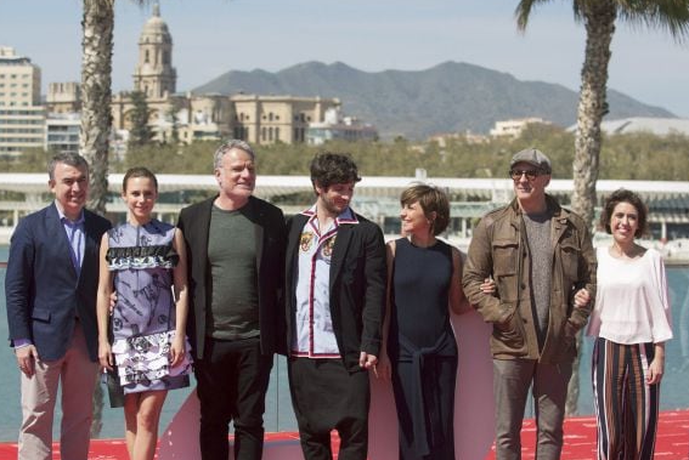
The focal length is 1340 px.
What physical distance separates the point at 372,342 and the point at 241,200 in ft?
2.57

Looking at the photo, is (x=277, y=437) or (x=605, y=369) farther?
(x=277, y=437)

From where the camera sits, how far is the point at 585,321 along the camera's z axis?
5.45 metres

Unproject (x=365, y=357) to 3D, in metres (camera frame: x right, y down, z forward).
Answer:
(0.08, 0.51, 5.29)

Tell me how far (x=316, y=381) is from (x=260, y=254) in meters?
0.56

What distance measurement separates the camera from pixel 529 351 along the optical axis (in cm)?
540

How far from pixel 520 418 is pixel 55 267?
2.02 meters

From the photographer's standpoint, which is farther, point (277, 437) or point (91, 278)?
point (277, 437)

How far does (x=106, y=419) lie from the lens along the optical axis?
10.4 m

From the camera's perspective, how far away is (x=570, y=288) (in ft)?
17.9

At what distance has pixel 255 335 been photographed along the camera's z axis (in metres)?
5.39

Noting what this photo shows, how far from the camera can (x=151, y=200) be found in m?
5.36

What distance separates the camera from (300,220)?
5.40 meters

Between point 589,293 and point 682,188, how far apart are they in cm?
7429

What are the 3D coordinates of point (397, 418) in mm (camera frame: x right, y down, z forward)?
(222, 782, 5532)

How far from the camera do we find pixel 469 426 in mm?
5700

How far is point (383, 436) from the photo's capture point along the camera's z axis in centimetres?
566

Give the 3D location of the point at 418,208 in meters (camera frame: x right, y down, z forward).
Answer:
(0.30, -0.09, 5.39)

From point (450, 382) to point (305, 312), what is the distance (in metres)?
0.67

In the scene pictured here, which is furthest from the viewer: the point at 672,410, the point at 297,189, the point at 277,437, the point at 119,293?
the point at 297,189

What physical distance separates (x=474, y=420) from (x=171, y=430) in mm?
1302

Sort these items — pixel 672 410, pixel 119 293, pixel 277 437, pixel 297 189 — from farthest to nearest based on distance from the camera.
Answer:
pixel 297 189 > pixel 672 410 > pixel 277 437 > pixel 119 293

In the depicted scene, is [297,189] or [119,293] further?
[297,189]
